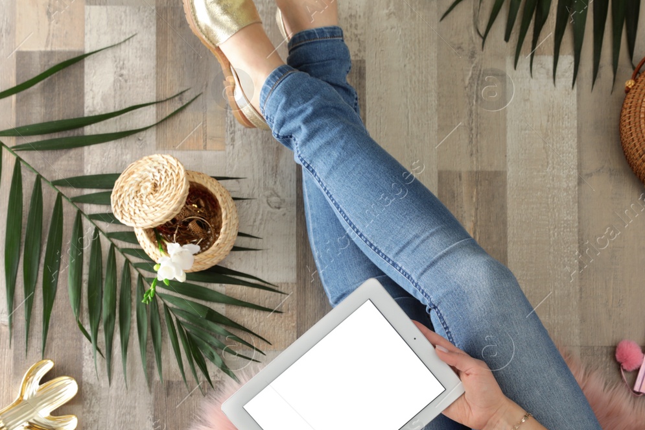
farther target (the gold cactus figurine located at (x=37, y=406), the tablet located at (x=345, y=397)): the gold cactus figurine
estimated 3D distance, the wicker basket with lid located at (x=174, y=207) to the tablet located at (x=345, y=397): 302 mm
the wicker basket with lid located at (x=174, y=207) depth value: 842 mm
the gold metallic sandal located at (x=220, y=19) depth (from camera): 927 mm
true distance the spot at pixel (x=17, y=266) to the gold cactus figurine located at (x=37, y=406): 192 mm
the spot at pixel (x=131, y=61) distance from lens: 1008 mm
